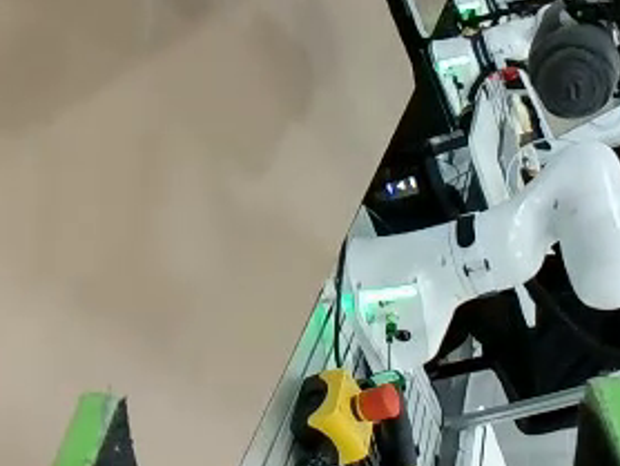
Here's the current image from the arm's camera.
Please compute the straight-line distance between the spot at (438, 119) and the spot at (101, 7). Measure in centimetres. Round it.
174 centimetres
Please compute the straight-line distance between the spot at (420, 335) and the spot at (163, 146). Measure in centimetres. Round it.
70 centimetres
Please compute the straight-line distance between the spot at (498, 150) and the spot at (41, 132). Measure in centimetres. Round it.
237 centimetres
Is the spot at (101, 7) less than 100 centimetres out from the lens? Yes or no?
yes
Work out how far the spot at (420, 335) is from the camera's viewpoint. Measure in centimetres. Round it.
110 centimetres
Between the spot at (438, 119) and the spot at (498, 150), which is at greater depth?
the spot at (498, 150)
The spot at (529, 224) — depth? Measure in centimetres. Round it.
101 centimetres
